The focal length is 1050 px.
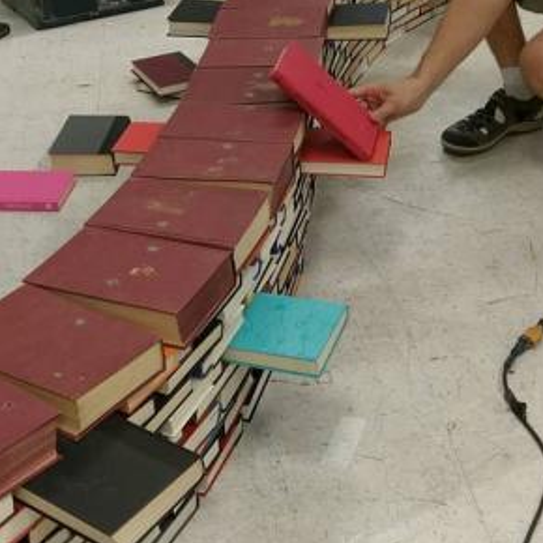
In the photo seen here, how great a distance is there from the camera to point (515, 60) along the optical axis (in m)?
2.67

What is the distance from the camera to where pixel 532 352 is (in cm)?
193

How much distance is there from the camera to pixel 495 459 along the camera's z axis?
171cm

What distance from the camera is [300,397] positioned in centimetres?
186

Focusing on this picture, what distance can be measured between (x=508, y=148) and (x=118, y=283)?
144cm

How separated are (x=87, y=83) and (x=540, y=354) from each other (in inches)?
68.7

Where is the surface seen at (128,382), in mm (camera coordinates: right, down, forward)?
(-192, 149, 1405)

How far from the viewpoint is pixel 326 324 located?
1685mm

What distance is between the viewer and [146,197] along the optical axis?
5.83ft

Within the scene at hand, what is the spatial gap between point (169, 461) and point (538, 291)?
1.04 metres

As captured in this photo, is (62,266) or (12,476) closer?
(12,476)

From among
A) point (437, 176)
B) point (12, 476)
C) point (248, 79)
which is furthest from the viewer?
point (437, 176)

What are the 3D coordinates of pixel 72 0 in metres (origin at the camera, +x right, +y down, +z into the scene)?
(-0.68, -0.93, 3.55)

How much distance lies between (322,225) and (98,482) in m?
1.17

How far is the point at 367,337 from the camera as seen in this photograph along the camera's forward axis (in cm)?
199

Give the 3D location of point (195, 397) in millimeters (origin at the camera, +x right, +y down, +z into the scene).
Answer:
(-114, 190, 1579)

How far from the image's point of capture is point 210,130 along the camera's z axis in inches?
77.8

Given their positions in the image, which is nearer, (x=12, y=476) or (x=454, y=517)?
(x=12, y=476)

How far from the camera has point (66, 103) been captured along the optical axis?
3.00 m

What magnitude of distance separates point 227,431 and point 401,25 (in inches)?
77.7

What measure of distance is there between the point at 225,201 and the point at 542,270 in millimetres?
783

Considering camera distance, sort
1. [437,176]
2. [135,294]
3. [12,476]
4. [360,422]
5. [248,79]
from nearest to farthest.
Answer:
[12,476] < [135,294] < [360,422] < [248,79] < [437,176]

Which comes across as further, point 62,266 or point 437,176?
point 437,176
